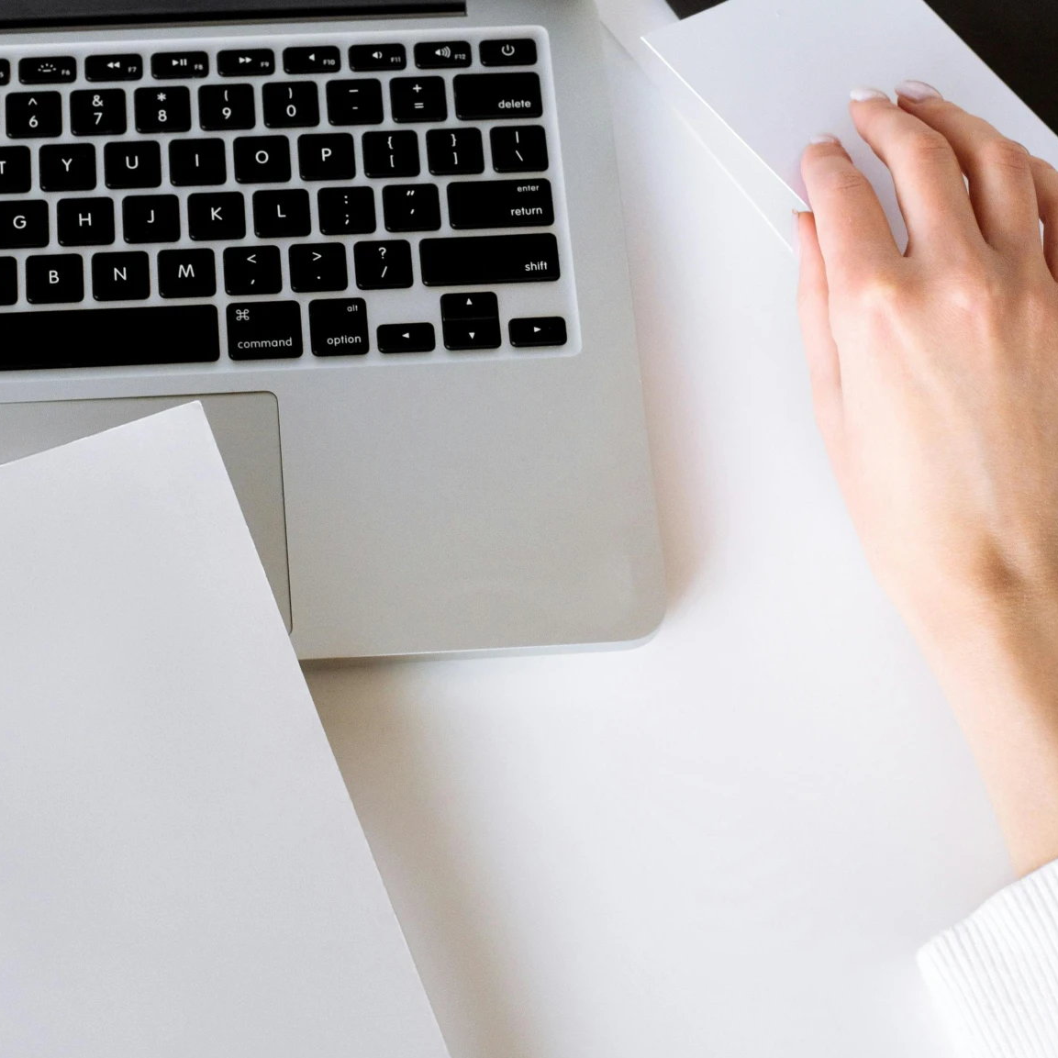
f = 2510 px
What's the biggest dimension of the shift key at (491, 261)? 39 mm
